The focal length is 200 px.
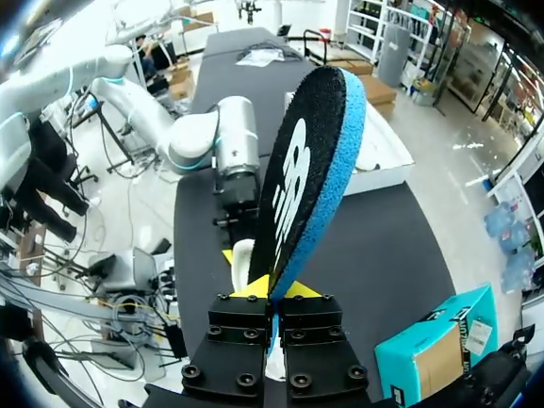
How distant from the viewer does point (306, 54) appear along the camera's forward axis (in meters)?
1.926

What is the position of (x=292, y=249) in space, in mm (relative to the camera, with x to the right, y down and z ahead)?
(7, 16, 70)

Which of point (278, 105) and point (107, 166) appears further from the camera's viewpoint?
point (107, 166)

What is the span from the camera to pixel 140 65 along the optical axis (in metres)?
1.203

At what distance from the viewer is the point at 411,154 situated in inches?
65.96

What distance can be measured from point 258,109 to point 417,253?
73.4 cm

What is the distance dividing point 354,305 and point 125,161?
7.341 ft

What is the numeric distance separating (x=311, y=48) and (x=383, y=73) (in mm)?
1794

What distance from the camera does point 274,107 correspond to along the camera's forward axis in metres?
0.724

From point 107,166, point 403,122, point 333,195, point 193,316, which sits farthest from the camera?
point 403,122

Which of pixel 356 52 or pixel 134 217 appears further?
pixel 356 52

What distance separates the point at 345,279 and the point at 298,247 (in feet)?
1.318

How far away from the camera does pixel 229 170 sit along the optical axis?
1.336 ft

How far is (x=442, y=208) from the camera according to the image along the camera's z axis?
1.342 meters

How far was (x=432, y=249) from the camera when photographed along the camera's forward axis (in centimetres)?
41.9

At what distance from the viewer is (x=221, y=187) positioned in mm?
418

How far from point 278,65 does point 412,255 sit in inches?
45.52

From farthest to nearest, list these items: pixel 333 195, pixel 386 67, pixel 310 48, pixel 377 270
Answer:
pixel 310 48 > pixel 386 67 > pixel 377 270 > pixel 333 195

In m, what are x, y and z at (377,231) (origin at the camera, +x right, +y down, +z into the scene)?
(0.270, 0.070, 0.459)

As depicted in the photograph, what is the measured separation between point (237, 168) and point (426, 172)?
199.9cm

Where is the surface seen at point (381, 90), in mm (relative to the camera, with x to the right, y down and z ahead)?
(1115, -1169, 1587)

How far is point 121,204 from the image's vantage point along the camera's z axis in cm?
143.2

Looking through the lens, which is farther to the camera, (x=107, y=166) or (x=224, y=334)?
(x=107, y=166)
